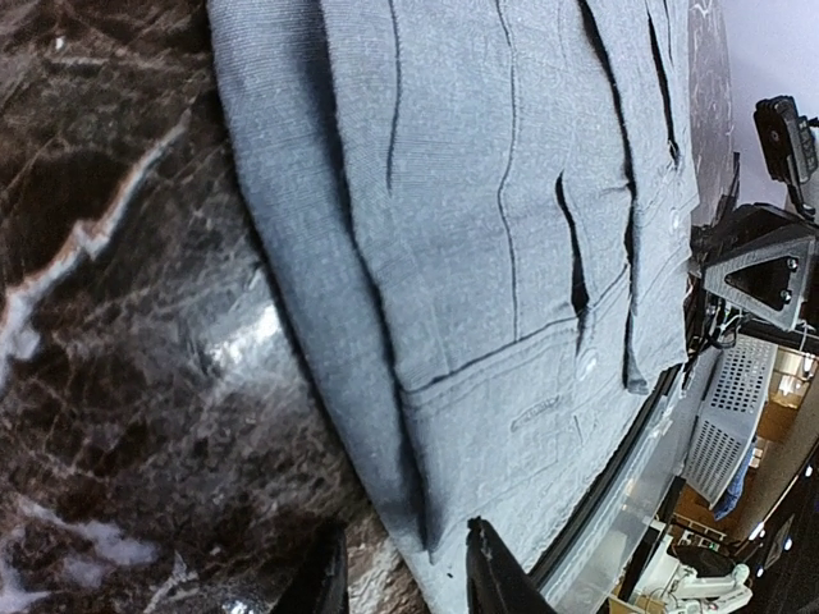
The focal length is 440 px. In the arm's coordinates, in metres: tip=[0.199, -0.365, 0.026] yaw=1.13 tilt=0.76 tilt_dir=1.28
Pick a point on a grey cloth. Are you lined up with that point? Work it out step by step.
Grey cloth: at (448, 175)
Spot straight below the gripper: (394, 530)
Offset right in the image ~ 0.013 m
Offset up in the image ~ 0.079 m
Image right, in the arm's axes = (cos(yaw), sin(yaw)) = (cos(1.13), sin(1.13)) = (0.427, 0.904)
Image up, in the arm's axes = (-sin(yaw), cos(yaw)) = (-0.904, 0.427)
Move = offset right * image right + offset up * image up = 0.013 * (0.427, 0.904) + 0.079 * (-0.904, 0.427) = (-0.066, 0.045) m
Goal = tip + move = (0.199, -0.365) + (-0.066, 0.045) = (0.133, -0.320) m
Distance to move = sqrt((-0.066)**2 + 0.045**2) = 0.080 m
Lined up (within 0.02 m)? 0.080 >= 0.02, so no
